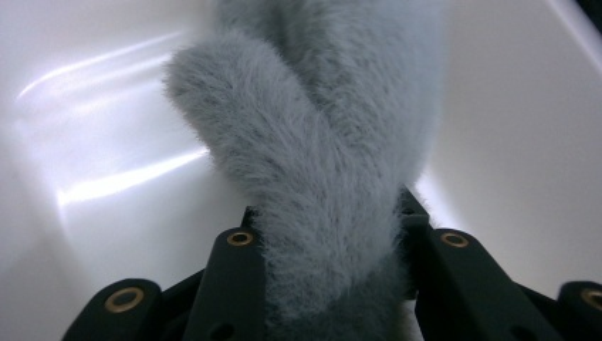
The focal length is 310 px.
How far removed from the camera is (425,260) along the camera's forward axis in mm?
72

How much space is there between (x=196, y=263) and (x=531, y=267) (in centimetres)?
19.9

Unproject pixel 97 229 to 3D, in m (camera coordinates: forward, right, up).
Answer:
(0.146, -0.097, -0.028)

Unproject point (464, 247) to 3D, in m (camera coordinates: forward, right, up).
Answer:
(0.070, 0.037, -0.018)

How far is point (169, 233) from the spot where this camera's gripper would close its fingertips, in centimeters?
8.8

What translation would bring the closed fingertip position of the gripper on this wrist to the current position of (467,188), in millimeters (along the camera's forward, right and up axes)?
(79, 95, -4)

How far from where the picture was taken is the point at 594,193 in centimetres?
21.5

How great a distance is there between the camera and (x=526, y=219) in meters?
0.198

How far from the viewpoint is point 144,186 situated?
0.508 feet

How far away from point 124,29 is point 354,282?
18.0 centimetres

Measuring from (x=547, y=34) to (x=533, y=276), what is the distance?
7.41 inches

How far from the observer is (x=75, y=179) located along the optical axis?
0.149 metres

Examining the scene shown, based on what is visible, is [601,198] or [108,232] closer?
[108,232]

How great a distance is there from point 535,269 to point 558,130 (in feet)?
0.341

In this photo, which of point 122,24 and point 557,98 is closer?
point 122,24

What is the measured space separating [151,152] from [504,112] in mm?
228

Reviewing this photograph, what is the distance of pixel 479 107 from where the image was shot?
0.210 metres

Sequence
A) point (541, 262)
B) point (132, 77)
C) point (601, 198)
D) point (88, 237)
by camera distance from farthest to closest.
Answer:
point (601, 198), point (541, 262), point (132, 77), point (88, 237)

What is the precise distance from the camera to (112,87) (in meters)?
0.162

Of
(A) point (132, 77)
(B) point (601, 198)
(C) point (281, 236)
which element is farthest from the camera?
(B) point (601, 198)

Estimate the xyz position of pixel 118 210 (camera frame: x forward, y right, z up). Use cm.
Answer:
(15.0, -8.9, -2.0)

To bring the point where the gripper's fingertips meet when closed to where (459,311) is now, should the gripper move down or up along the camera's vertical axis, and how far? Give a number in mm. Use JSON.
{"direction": "down", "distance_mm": 18}

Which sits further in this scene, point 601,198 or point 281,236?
point 601,198

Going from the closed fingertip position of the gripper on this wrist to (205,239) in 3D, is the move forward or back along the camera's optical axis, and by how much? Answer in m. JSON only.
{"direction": "forward", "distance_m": 0.042}

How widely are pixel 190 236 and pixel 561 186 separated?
242 mm

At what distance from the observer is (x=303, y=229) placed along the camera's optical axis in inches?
2.77

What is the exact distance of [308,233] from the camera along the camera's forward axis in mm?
70
